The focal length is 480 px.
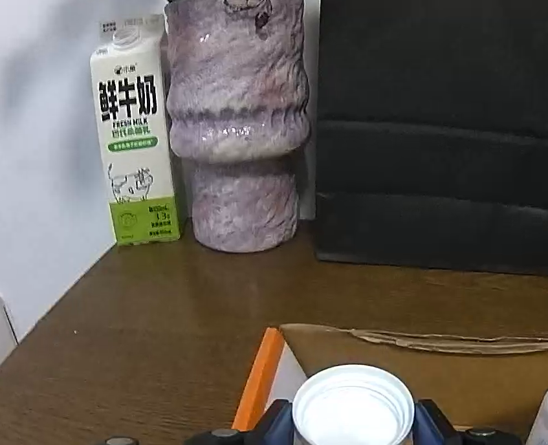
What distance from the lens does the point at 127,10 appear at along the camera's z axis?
0.523 meters

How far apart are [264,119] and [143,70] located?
0.452 feet

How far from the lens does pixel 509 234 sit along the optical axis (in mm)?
394

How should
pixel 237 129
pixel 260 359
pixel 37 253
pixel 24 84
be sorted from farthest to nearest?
pixel 37 253, pixel 24 84, pixel 237 129, pixel 260 359

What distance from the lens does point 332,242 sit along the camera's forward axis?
440 mm

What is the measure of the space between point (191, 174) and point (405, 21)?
251 mm

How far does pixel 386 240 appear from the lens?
1.400 feet

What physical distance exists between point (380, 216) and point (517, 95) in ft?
0.530

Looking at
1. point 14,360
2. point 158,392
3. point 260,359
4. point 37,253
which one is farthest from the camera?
point 37,253

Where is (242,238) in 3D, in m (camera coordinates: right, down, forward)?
(-0.031, 0.015, 0.465)

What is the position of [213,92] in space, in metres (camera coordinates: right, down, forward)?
(-0.053, -0.112, 0.403)

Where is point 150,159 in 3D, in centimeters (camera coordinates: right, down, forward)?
(-12.6, -6.6, 48.0)

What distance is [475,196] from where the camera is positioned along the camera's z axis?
0.395 m

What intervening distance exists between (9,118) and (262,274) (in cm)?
46.6

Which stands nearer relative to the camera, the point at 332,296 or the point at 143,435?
the point at 143,435

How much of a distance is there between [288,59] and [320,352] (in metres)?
0.277

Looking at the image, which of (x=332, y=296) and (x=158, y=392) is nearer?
(x=158, y=392)

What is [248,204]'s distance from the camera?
1.494 ft

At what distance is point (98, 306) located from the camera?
40.4 centimetres

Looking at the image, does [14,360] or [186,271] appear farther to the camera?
[186,271]

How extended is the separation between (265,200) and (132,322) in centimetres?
16.8

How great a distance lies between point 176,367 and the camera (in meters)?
0.322

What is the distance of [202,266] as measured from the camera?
45.9 cm
